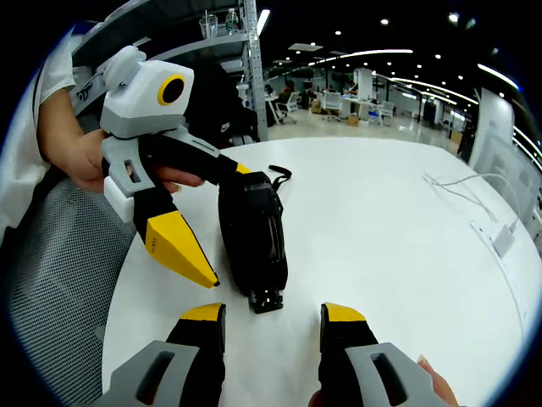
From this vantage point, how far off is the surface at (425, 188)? 0.257 metres
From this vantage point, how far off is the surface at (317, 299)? 0.147 metres
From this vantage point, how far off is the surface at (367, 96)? 3.597 metres
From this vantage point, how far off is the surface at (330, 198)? 0.258 metres
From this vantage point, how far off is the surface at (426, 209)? 0.213 metres
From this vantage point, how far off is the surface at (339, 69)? 3.868 metres
